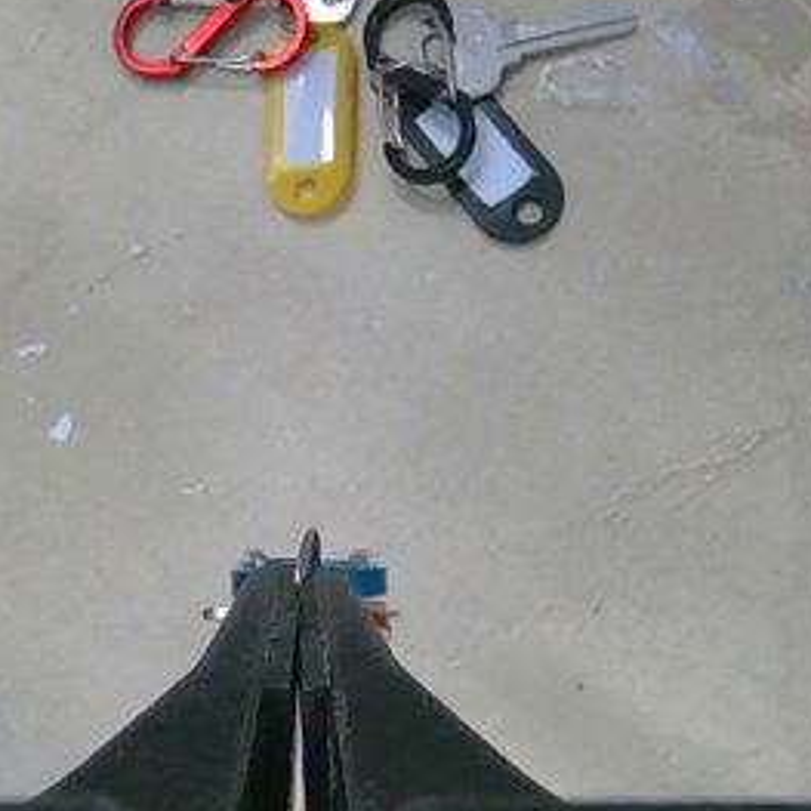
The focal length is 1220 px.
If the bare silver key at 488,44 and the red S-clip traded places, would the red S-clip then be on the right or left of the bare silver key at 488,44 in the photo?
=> right
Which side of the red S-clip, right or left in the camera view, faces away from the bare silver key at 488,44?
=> left
